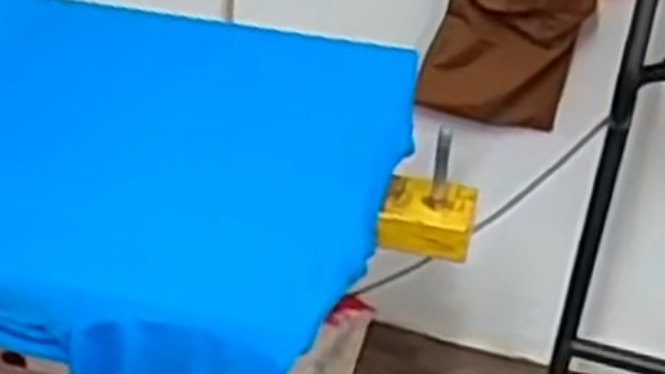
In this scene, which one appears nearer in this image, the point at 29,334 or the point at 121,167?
the point at 29,334

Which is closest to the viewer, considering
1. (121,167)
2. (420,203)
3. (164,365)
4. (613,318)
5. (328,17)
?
(164,365)

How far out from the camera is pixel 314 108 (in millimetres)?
1139

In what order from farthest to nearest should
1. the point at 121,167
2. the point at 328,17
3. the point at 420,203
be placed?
the point at 328,17, the point at 121,167, the point at 420,203

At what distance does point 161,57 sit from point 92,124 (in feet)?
0.317

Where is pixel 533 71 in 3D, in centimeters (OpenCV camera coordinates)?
(26.8, -15.4, 159.7)

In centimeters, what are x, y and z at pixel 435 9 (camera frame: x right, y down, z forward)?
(13.2, -22.7, 152.6)

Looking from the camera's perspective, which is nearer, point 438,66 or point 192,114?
point 192,114

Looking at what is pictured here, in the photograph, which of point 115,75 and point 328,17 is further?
point 328,17

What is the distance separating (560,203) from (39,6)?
724 mm

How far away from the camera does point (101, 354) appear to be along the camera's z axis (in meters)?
0.941

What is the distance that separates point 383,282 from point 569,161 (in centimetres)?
46.4

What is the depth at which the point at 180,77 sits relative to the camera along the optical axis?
1175 mm

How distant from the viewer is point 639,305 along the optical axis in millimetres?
1813

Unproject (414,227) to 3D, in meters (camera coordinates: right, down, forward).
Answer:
(0.068, 0.034, 0.999)

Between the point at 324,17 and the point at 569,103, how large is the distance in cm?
37.3

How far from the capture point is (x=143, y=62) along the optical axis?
117.6 cm

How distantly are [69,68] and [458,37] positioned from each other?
0.581 m

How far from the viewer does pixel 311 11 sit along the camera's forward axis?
1.579 m

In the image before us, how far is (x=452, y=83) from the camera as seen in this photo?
166.4 cm

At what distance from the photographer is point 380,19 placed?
1.564 m

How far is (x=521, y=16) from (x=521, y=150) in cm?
26.6

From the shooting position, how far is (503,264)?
169.6 centimetres
